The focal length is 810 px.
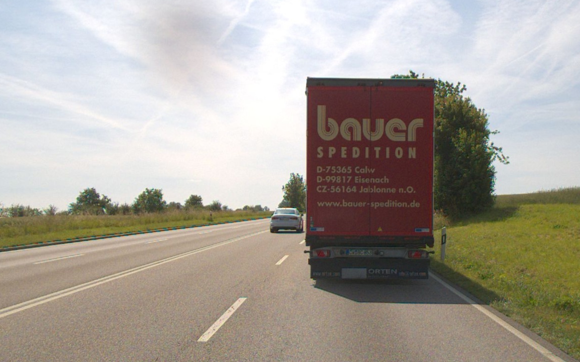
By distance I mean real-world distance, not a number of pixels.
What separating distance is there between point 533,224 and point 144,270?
22705mm

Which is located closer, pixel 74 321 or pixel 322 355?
pixel 322 355

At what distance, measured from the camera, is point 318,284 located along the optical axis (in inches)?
626

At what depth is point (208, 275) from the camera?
58.0ft

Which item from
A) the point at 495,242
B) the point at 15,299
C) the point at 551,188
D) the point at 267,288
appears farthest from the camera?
the point at 551,188

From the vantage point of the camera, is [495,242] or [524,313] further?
[495,242]

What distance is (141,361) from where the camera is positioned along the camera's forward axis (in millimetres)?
7978

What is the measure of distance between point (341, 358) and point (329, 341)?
1.02 meters

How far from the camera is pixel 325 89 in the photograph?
15602 millimetres

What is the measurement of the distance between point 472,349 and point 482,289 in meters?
6.54

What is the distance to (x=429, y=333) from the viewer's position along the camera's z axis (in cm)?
968

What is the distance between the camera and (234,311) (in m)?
11.6

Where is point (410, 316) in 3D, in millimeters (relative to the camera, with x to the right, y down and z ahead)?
(1683, 1806, 11156)

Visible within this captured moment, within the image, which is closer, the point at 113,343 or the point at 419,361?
the point at 419,361

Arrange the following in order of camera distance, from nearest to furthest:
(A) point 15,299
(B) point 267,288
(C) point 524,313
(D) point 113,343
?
(D) point 113,343 → (C) point 524,313 → (A) point 15,299 → (B) point 267,288

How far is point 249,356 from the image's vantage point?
26.8 feet

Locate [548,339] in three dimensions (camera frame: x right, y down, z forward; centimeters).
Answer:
(303, 177, 928)

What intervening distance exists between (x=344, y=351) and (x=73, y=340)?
3095mm

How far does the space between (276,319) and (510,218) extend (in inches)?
1202

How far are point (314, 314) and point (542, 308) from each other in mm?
3396

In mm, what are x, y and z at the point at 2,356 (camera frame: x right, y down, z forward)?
(-2897, 1687, 8231)

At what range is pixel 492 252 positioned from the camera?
25493 millimetres

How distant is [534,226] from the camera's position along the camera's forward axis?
3507 cm
